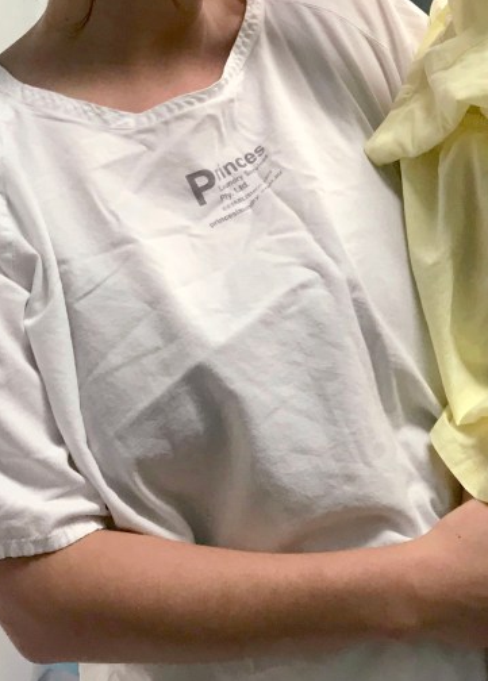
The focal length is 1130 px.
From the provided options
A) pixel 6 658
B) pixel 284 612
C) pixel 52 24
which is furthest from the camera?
pixel 6 658

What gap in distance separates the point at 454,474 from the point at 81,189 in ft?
1.22

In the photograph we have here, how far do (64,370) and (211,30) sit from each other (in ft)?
1.15

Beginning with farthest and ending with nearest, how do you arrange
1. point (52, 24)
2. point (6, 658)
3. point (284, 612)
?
1. point (6, 658)
2. point (52, 24)
3. point (284, 612)

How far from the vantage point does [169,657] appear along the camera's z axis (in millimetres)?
832

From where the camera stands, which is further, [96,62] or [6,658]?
[6,658]

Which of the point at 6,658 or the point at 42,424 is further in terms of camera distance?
the point at 6,658

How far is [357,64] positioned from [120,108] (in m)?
0.23

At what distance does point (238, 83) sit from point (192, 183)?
111 mm

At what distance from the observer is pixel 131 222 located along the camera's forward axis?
880 millimetres

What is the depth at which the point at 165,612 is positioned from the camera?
0.81 metres

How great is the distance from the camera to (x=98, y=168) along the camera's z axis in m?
0.90

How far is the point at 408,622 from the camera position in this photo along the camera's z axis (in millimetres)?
829

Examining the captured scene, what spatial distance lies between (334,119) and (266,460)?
1.03 ft

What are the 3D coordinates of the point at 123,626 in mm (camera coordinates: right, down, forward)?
(-82, 196, 813)

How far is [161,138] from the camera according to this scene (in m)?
0.91

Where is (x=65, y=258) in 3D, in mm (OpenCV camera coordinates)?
(-135, -62, 865)

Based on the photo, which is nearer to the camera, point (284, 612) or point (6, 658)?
point (284, 612)

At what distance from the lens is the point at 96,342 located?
0.86 metres

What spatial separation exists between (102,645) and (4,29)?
227cm

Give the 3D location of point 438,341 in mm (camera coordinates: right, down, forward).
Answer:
(159, 0, 925)

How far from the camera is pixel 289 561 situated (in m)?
0.83

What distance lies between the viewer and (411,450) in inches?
36.1
